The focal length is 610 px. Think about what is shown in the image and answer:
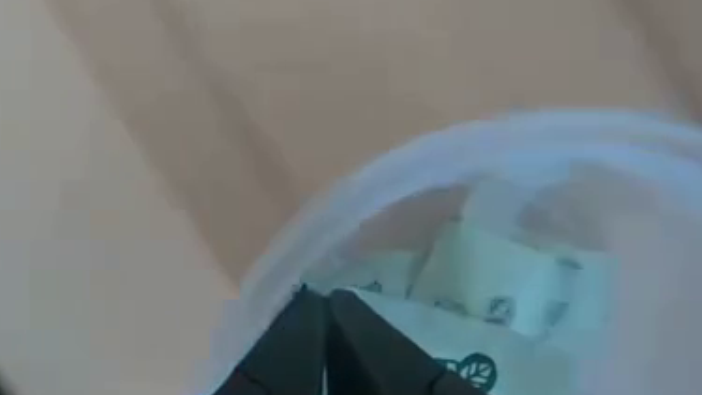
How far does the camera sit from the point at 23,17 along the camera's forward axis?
0.405ft

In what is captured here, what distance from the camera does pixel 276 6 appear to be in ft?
0.414

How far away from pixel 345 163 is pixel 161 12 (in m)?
0.051

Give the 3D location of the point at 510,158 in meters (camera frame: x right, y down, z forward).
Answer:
(0.033, -0.008, 0.135)

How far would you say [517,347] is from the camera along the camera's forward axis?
0.451 feet

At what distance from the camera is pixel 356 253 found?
136mm

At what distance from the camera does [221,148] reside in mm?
132

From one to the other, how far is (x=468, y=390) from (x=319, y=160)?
74mm

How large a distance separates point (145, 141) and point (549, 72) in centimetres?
8.7

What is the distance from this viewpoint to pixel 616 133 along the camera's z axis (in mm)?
135

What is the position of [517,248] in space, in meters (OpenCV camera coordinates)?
(0.034, 0.011, 0.133)

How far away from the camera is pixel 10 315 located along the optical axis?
0.455 feet

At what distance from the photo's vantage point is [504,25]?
0.425 feet

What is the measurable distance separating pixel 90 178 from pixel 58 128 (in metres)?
0.013

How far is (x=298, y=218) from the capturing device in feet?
0.446

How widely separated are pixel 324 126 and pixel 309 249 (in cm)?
2.8

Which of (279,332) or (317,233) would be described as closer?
(279,332)

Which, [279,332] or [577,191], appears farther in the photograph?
[577,191]

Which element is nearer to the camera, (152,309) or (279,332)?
(279,332)

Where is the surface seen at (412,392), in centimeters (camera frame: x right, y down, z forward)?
(0.7, 2.2, 7.0)
